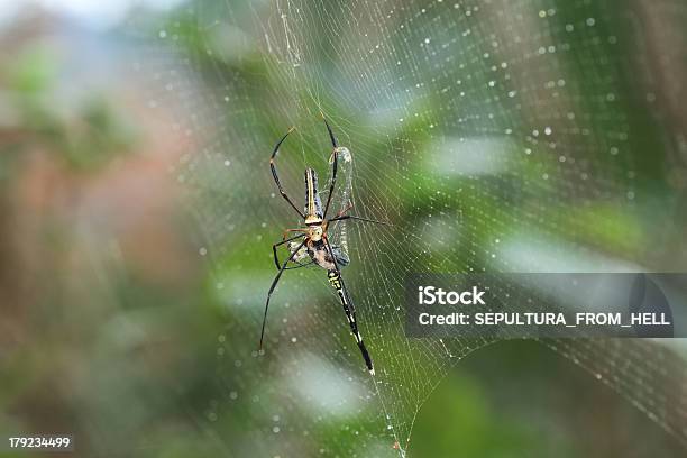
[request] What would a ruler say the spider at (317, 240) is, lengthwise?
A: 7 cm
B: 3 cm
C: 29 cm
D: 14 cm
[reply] D
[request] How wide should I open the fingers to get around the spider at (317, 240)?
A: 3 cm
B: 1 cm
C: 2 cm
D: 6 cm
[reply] D
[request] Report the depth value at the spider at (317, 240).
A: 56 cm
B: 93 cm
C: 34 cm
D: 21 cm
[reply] A
